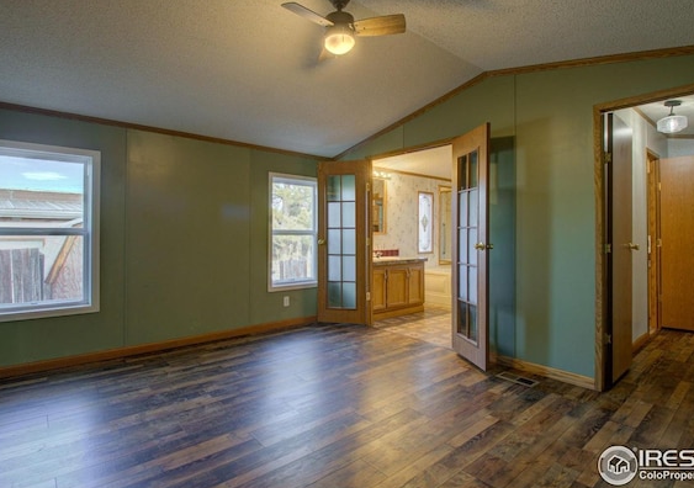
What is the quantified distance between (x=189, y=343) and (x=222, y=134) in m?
2.34

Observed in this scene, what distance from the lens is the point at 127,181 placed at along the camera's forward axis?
12.5 ft

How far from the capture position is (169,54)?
2.84 metres

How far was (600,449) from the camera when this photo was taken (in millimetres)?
2100

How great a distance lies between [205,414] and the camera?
256 centimetres

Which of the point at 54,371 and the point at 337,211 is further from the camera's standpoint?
the point at 337,211

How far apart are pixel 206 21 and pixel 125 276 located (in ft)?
8.27

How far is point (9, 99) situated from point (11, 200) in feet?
2.75

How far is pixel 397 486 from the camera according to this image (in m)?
1.79

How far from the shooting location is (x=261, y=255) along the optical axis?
478cm

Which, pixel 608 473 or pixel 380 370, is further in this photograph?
pixel 380 370

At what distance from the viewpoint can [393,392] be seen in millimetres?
2883

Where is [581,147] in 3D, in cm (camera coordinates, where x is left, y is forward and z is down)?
(-189, 302, -78)

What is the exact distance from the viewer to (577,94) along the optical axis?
3052 millimetres

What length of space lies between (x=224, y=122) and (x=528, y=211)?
3.13 metres

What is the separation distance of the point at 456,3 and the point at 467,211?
1.81 m

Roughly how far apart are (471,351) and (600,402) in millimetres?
1048

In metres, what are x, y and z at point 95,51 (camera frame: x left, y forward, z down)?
(1.76, 2.71, -1.35)

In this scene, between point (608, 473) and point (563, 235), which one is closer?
point (608, 473)

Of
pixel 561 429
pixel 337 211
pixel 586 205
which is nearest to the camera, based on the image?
pixel 561 429

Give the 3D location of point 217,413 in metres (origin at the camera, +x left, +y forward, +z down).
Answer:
(0.87, 2.57, 1.14)

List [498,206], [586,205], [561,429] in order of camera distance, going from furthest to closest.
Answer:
[498,206] > [586,205] > [561,429]

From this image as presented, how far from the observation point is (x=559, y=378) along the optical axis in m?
3.13
